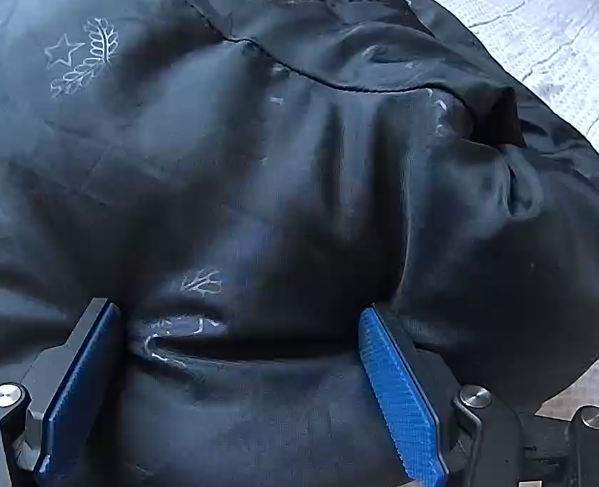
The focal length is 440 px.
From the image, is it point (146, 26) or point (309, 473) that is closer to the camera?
point (309, 473)

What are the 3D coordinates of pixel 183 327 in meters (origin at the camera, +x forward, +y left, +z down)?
(0.098, 0.026, 0.020)

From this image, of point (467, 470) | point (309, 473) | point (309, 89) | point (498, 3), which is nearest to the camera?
point (467, 470)

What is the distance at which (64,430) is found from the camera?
6.6 centimetres

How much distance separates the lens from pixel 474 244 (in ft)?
0.319

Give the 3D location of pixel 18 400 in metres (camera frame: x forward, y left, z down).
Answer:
(0.063, 0.049, 0.030)

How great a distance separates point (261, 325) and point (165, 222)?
34 mm

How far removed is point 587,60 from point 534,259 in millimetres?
396

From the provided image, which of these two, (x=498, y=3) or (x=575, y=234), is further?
(x=498, y=3)

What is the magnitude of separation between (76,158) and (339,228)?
70 millimetres

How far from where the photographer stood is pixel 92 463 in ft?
0.271

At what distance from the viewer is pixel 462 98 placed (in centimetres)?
10.6

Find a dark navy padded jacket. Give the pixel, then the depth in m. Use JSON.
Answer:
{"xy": [223, 157], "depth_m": 0.104}

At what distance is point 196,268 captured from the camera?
0.332 ft

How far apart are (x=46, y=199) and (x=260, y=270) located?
0.059m

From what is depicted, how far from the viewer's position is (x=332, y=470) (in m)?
0.090

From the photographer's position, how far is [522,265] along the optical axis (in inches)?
3.86

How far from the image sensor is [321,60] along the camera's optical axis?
0.114 m
